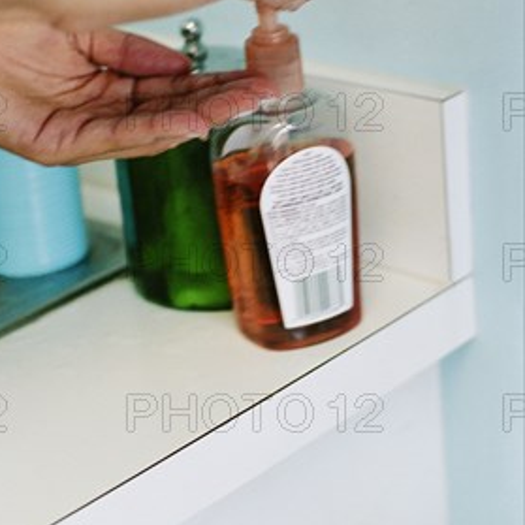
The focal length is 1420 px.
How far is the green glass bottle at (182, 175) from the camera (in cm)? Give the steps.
Edges: (189, 20), (175, 310)
Actual size ≈ 18.3 cm
Apparent size = √((189 − 175)² + (310 − 20)²) = 290 px
Depth = focal length × actual size / apparent size = 1420 × 18.3 / 290 = 89.6 cm
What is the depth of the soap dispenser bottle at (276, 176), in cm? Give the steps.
Edges: (265, 7), (295, 349)
Actual size ≈ 20.0 cm
Apparent size = √((295 − 265)² + (349 − 7)²) = 343 px
Depth = focal length × actual size / apparent size = 1420 × 20.0 / 343 = 82.8 cm
